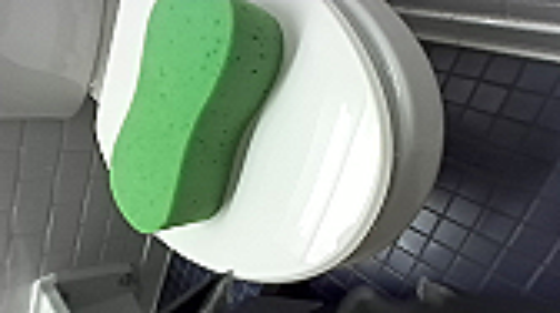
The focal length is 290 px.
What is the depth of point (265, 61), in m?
0.239
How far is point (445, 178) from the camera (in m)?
0.585
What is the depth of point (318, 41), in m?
0.232
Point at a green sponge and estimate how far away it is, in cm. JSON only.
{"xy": [211, 58], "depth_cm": 21.9}
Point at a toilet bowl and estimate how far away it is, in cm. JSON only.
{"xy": [335, 171], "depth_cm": 22.9}
